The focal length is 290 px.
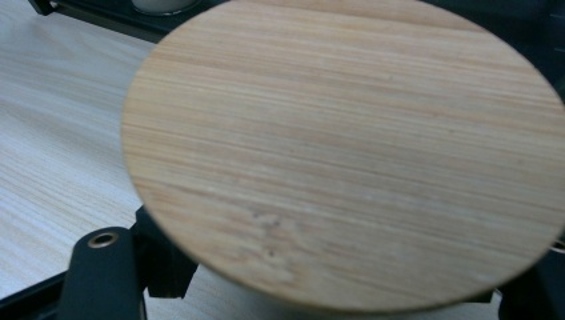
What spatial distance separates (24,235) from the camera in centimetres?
13.0

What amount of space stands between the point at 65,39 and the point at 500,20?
0.333m

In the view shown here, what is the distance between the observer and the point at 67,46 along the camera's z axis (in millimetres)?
218

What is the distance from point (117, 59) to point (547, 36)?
303 mm

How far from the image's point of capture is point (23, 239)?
128 mm

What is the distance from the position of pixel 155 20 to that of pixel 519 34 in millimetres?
266

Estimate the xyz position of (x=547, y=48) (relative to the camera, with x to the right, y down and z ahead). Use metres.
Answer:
(0.178, -0.075, 0.194)

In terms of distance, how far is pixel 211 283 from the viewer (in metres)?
0.118

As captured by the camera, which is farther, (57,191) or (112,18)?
(112,18)

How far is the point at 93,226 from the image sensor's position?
0.132 metres

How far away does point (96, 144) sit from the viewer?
0.161m

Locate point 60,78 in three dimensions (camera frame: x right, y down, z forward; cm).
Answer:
(-15.1, -5.6, 19.6)

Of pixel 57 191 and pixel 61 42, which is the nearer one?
pixel 57 191

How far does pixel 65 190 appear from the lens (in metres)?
0.143

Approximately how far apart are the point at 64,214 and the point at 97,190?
17 mm

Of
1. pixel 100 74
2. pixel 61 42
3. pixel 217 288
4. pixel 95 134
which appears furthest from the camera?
pixel 61 42

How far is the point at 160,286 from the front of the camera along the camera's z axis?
0.251 ft

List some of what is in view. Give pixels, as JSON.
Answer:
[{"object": "wooden-lidded jar", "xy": [343, 154]}]
